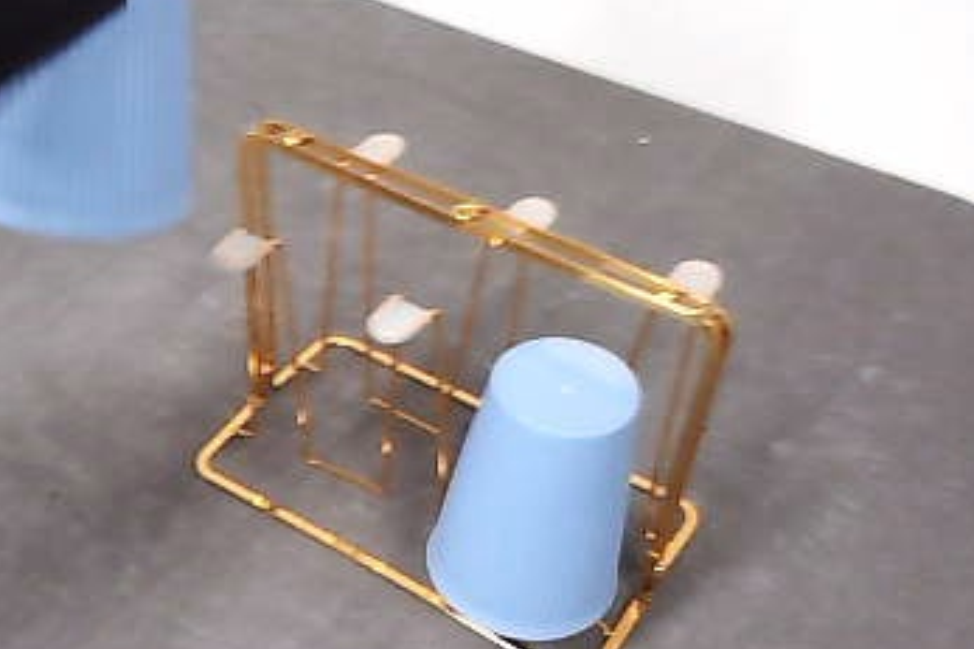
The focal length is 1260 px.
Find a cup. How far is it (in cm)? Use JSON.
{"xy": [526, 543], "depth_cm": 49.0}
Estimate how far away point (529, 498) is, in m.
0.475
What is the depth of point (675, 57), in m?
0.858
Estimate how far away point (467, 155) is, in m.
0.820
